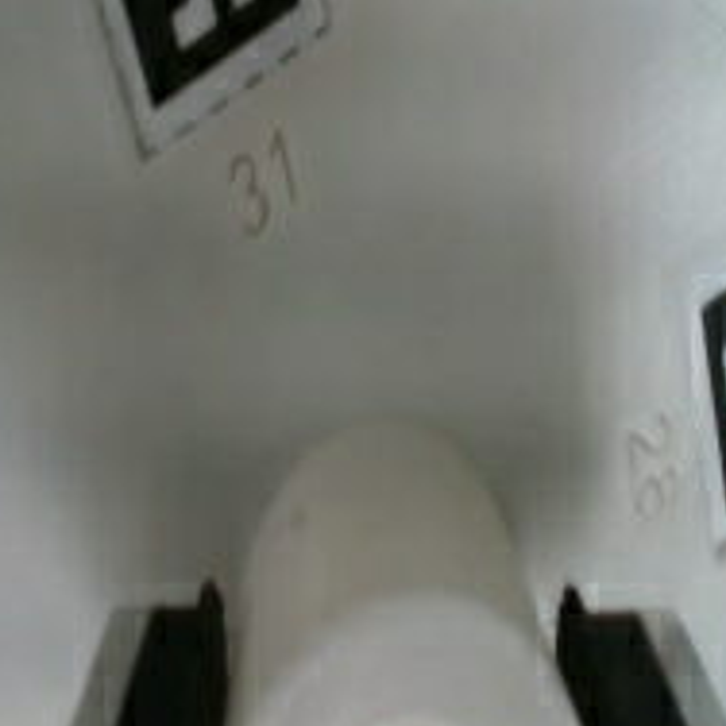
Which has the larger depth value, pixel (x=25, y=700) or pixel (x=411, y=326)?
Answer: pixel (x=25, y=700)
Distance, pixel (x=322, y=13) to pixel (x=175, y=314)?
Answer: It comes to 1.6 inches.
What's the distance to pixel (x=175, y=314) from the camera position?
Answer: The depth is 4.4 inches.
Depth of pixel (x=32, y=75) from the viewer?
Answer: Maybe 4.4 inches.
